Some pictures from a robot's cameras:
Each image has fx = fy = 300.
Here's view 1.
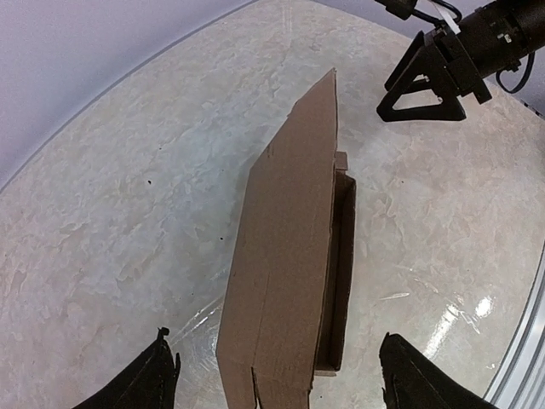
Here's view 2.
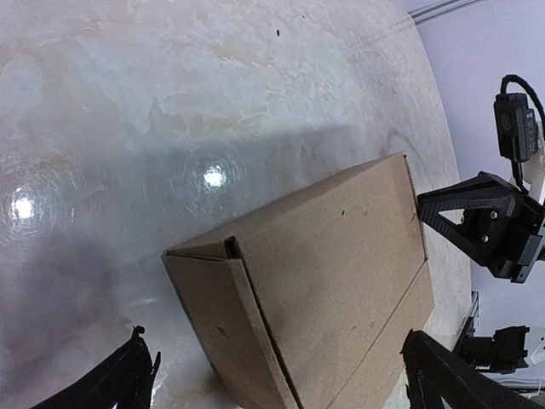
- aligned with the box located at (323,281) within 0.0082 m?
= No
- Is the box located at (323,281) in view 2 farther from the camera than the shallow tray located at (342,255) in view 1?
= No
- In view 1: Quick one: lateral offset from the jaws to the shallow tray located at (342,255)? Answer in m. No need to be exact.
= right by 0.07
